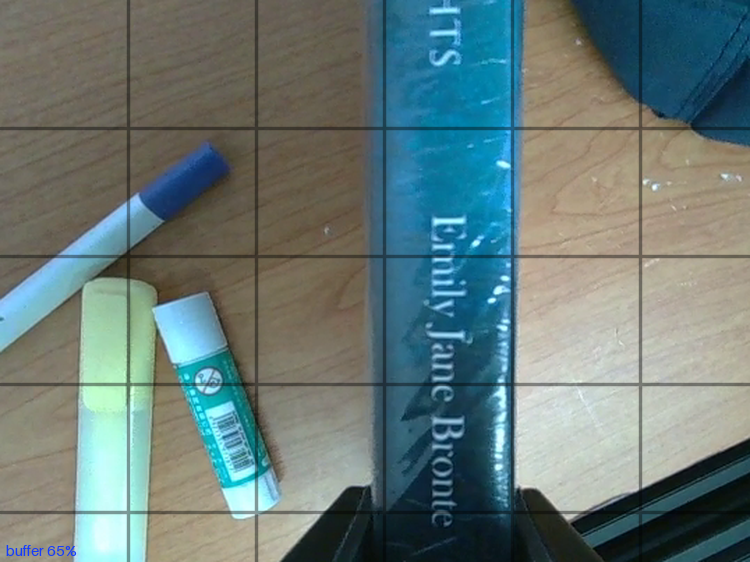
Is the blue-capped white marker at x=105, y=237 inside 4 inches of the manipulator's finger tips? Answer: Nope
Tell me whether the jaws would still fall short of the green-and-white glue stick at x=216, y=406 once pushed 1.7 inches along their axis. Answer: Yep
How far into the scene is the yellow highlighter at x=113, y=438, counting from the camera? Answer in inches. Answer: 7.5
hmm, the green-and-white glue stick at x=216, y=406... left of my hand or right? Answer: left
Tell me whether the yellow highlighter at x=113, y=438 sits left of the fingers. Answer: Yep
